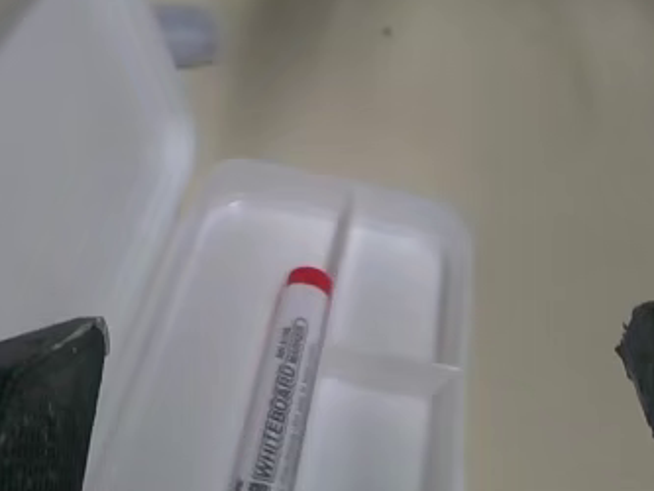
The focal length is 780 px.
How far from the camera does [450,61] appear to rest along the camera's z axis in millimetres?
312

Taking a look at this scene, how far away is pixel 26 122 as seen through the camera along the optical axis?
0.530ft

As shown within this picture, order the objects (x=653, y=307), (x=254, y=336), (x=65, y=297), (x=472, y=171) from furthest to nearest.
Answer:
1. (x=472, y=171)
2. (x=254, y=336)
3. (x=65, y=297)
4. (x=653, y=307)

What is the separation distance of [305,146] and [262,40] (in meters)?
0.061

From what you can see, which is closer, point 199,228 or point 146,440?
point 146,440

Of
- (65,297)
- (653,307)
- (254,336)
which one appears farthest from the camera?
(254,336)

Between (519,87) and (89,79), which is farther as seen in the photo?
(519,87)

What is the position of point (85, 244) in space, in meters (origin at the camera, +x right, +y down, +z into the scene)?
(-0.059, 0.000, 0.189)

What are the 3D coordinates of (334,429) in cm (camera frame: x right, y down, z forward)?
(0.2, 4.8, 20.3)

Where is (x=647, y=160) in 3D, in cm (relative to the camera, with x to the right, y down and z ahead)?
(11.7, -3.1, 28.7)

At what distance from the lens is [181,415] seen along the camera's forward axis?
0.199 m

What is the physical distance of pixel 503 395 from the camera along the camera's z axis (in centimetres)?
21.7

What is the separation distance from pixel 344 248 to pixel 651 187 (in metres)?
0.117

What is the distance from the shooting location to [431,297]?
0.756 feet

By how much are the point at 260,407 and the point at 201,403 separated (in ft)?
0.059

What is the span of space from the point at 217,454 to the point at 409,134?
140 millimetres

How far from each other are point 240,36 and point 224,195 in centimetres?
8.9

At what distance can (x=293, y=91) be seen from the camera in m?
0.290

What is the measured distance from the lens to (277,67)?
0.978 feet

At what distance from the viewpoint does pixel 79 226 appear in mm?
186

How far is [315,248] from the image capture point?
0.240 metres

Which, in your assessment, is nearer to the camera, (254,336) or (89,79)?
(89,79)

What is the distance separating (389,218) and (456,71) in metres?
0.092
